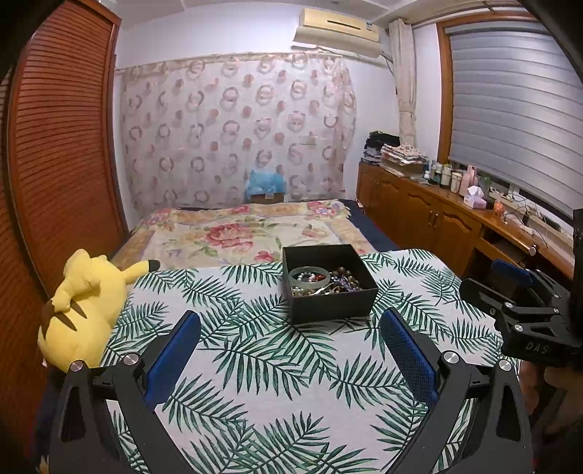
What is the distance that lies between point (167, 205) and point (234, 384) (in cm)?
217.9

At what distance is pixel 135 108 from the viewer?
4.641 feet

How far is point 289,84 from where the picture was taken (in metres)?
1.68

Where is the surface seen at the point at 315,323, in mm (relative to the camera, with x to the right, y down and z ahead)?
(35, 112, 321)

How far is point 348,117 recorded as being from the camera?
6.295 feet

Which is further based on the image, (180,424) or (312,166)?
(312,166)

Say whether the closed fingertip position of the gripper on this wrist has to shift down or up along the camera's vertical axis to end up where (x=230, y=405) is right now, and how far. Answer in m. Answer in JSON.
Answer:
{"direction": "down", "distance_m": 0.145}

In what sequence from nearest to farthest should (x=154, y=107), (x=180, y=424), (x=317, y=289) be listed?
(x=180, y=424)
(x=317, y=289)
(x=154, y=107)

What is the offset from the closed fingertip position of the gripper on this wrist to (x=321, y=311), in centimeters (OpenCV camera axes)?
(4.4, 5.6, 18.0)

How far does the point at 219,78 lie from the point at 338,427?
7.509 feet

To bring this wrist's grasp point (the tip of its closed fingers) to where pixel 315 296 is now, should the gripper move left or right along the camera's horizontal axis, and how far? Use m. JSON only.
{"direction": "right", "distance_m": 0.031}

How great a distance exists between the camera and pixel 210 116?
5.516ft

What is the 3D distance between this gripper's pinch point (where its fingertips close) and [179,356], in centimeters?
7.0

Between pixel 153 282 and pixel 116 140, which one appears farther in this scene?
pixel 116 140

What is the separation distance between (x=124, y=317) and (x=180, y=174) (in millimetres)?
1927

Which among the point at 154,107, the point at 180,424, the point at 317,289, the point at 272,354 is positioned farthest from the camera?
the point at 154,107

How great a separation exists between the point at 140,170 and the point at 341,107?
207.6cm

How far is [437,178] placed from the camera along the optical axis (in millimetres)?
1524

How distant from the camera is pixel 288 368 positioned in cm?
25.4

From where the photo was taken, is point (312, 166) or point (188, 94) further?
point (312, 166)

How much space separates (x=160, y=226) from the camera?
3.834ft

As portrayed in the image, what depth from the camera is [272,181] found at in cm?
206.1

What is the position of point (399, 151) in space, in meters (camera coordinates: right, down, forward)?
(0.897, -0.804, 1.583)

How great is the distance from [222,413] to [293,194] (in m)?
2.14

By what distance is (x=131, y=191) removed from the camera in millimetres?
1795

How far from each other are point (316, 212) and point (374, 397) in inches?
52.01

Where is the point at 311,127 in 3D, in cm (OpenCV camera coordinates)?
(19.5, -115.7, 192.1)
